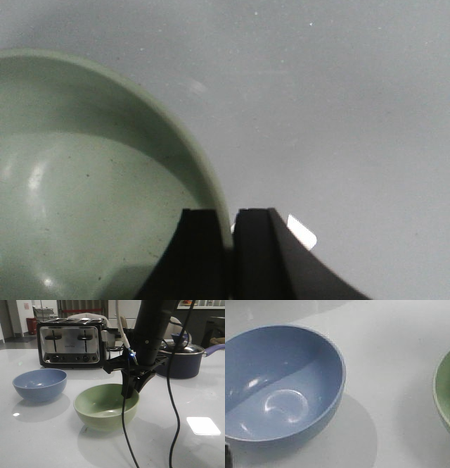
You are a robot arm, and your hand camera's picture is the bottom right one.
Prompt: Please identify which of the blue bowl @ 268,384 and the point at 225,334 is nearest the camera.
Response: The blue bowl @ 268,384.

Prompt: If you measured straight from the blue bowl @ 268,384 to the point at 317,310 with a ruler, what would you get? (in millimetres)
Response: 129 mm.

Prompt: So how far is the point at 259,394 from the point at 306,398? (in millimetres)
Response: 47 mm.

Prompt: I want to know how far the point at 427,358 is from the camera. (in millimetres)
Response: 450 mm.

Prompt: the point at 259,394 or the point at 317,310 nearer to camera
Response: The point at 259,394.

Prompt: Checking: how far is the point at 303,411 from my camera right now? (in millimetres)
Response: 421 mm.

